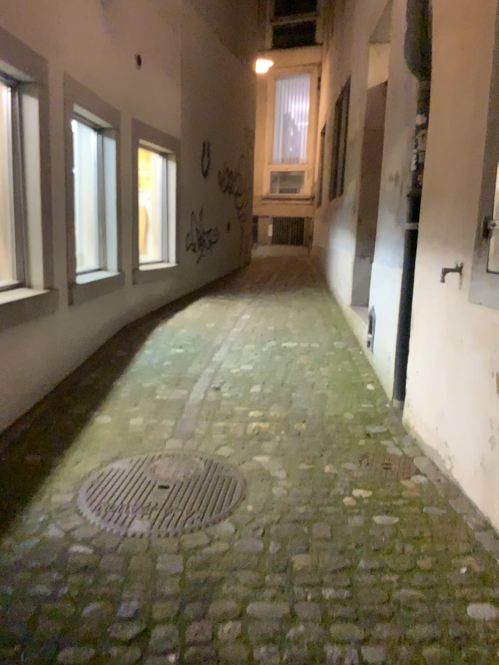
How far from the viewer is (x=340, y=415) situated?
3178 mm

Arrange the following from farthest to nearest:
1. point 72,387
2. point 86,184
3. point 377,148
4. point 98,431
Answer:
1. point 86,184
2. point 377,148
3. point 72,387
4. point 98,431

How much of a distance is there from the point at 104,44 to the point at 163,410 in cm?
286

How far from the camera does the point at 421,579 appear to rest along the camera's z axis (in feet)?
6.03

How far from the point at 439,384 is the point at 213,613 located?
1.49 m

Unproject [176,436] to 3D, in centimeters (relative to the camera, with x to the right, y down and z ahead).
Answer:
(-38, 58, 291)

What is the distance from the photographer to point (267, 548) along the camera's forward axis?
1973 millimetres

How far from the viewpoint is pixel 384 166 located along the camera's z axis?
3.70 m

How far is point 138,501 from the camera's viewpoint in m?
2.28

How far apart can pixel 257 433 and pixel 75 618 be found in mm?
1448

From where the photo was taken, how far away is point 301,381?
3.70 m

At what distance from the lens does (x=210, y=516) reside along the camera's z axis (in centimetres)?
216

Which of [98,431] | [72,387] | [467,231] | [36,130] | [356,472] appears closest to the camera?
[467,231]

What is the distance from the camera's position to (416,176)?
9.48 feet

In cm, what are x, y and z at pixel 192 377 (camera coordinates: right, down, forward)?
(-38, 35, 379)

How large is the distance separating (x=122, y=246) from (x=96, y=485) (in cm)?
288

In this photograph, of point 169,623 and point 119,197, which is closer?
point 169,623

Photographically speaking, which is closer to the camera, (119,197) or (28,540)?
(28,540)

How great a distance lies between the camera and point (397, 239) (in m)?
3.31

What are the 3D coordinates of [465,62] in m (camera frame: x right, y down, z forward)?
(0.90, -1.10, 2.31)

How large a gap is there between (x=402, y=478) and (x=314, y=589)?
0.88 metres

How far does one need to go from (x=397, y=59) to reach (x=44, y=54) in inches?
82.1

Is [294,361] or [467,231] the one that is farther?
[294,361]
